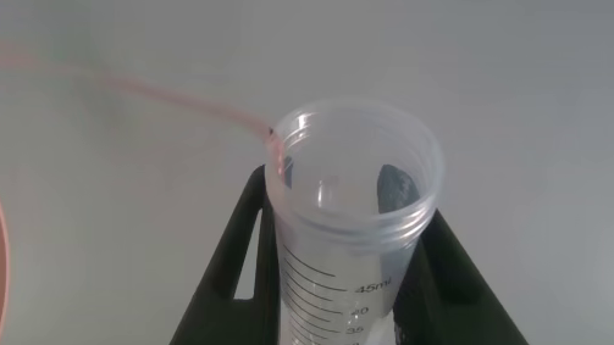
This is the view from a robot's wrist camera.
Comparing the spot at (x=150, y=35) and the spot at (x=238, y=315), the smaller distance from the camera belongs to the spot at (x=238, y=315).
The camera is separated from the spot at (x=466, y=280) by 81 millimetres.
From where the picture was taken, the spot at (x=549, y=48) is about 272 millimetres away.
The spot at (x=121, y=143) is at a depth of 249 millimetres.
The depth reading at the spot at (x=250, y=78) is 250 millimetres.
